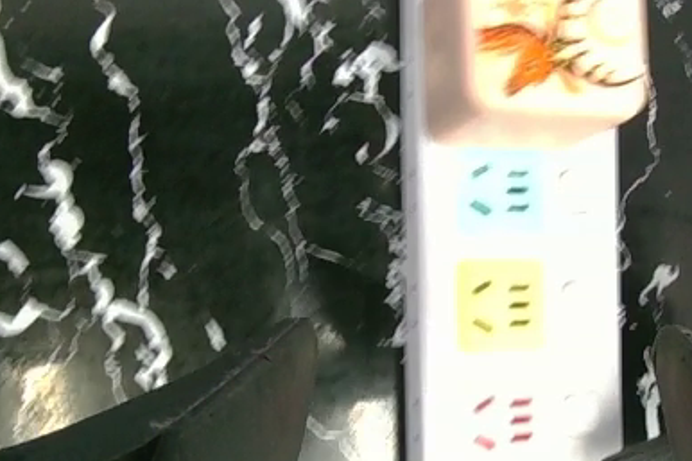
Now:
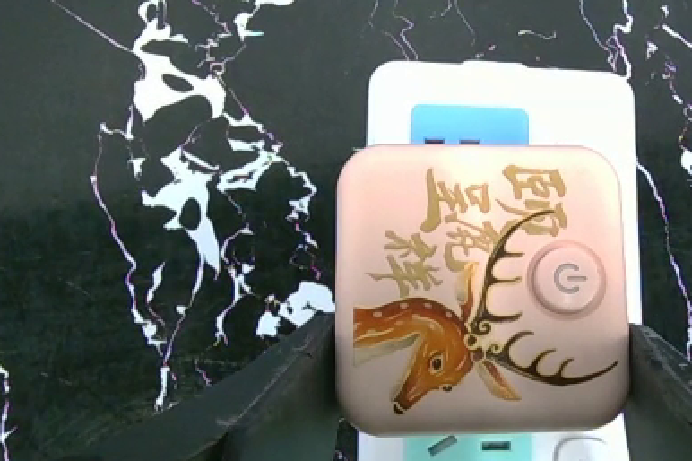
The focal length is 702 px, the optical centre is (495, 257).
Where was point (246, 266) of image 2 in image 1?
[327, 25]
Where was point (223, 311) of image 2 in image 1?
[307, 62]
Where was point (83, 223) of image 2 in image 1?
out of view
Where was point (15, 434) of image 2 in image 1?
[142, 145]
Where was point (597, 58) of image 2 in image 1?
out of view
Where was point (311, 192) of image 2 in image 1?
out of view
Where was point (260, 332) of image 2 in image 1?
[336, 82]
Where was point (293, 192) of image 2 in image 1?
out of view
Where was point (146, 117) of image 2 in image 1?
out of view
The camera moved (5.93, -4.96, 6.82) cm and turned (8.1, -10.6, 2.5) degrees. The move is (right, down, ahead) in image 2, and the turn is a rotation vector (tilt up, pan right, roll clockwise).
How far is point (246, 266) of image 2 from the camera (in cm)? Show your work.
In image 1: (327, 25)
Lens distortion: small
Without the rotation = (327, 25) rotated by (-8.1, 10.6, -2.5) degrees = (456, 140)
Parallax in x = 456 − 246 = 210 px
Pixels from centre = 456 − 495 = -39 px
Depth = (focal length × move right − pixels from centre × move ahead) ÷ parallax = (702 × 5.93 − (-39) × 6.82) ÷ 210 = (4162.86 − (-265.98)) ÷ 210 = 4428.84 ÷ 210 = 21.1 cm
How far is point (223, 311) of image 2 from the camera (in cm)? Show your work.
In image 1: (307, 62)
Lens distortion: small
Without the rotation = (307, 62) rotated by (-8.1, 10.6, -2.5) degrees = (439, 175)
Parallax in x = 439 − 223 = 216 px
Pixels from centre = 439 − 495 = -56 px
Depth = (focal length × move right − pixels from centre × move ahead) ÷ parallax = (702 × 5.93 − (-56) × 6.82) ÷ 216 = (4162.86 − (-381.92)) ÷ 216 = 4544.78 ÷ 216 = 21.0 cm
